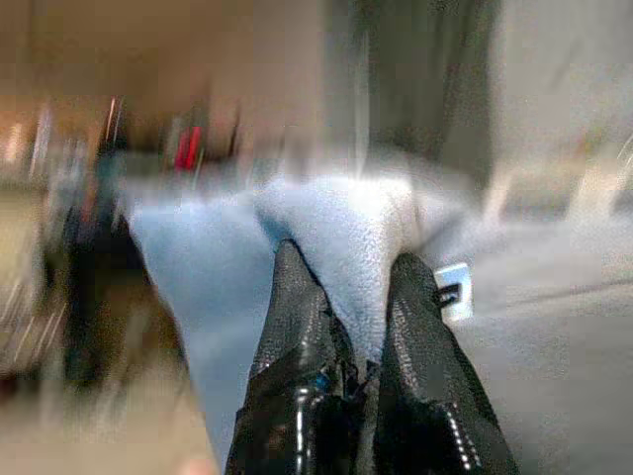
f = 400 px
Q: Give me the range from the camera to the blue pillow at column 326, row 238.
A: Approx. 7.4 centimetres
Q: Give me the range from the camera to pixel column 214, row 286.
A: Approx. 12.1 centimetres
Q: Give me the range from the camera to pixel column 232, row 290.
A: Approx. 11.8 centimetres
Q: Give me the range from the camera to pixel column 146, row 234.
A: Approx. 12.8 centimetres
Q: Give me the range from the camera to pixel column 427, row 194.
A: Approx. 9.9 centimetres
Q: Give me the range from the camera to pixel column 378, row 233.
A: Approx. 7.2 centimetres
